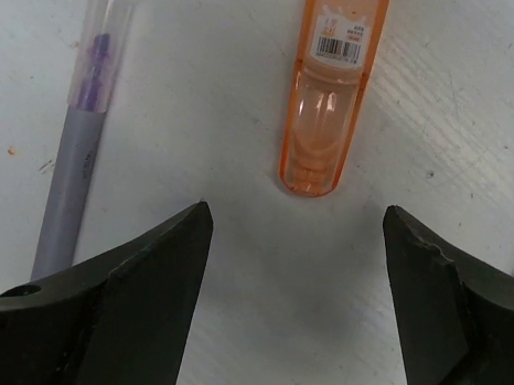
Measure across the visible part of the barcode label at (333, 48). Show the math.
Physical size ~ 1.3 cm
Edge pixels: (318, 45), (358, 54)
Apparent size = sqrt((358 - 318)**2 + (54 - 45)**2) = 41 px
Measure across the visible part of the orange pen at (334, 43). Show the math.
Physical size ~ 2.5 cm
Edge pixels: (300, 36), (374, 53)
Apparent size = sqrt((374 - 300)**2 + (53 - 36)**2) = 76 px
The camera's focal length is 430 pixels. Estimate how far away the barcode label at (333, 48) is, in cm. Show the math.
Distance from the camera = focal length * physical size / apparent size = 430 * 1.3 / 41 = 13.6 cm
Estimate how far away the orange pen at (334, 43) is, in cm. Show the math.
Distance from the camera = focal length * physical size / apparent size = 430 * 2.5 / 76 = 14.1 cm
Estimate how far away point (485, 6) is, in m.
0.143
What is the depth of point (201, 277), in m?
0.142
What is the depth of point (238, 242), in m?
0.159
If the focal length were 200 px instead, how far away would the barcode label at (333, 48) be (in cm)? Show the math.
Distance from the camera = focal length * physical size / apparent size = 200 * 1.3 / 41 = 6.3 cm
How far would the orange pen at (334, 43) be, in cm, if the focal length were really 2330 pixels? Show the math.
Distance from the camera = focal length * physical size / apparent size = 2330 * 2.5 / 76 = 76.6 cm
